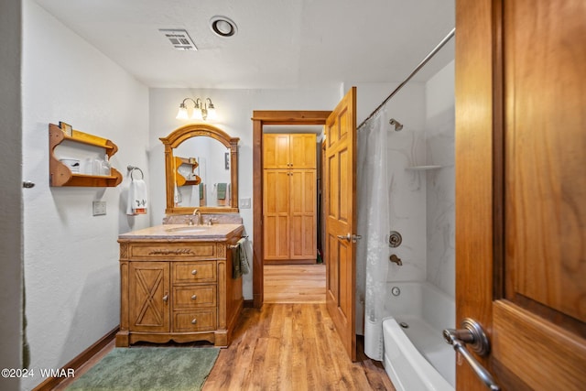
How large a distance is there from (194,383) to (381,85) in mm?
2920

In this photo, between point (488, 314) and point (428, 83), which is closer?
point (488, 314)

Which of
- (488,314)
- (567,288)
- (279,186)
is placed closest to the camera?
(567,288)

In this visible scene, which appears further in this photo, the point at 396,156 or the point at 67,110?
the point at 396,156

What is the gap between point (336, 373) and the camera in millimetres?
1521

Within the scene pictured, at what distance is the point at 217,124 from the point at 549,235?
257 cm

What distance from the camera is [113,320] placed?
6.33 feet

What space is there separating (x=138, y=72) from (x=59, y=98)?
82 cm

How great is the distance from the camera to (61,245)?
1.49m

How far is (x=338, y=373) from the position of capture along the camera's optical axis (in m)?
1.52

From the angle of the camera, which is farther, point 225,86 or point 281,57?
point 225,86

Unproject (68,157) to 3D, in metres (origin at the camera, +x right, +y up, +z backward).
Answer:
(-1.60, 0.27, -1.54)

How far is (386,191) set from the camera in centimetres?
159

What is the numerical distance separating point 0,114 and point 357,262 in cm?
202

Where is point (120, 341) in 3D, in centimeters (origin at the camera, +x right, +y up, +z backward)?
(-139, -117, -174)

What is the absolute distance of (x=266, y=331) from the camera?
1971 millimetres

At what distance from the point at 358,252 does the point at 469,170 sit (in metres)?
1.49

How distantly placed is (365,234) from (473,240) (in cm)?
133

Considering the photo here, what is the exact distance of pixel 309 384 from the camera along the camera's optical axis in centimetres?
143

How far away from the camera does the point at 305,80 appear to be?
222cm

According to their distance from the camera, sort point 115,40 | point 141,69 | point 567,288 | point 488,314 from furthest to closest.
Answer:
point 141,69 → point 115,40 → point 488,314 → point 567,288

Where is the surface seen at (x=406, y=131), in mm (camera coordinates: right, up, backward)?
(1084, 615, -2076)

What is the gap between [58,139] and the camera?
1.42 metres
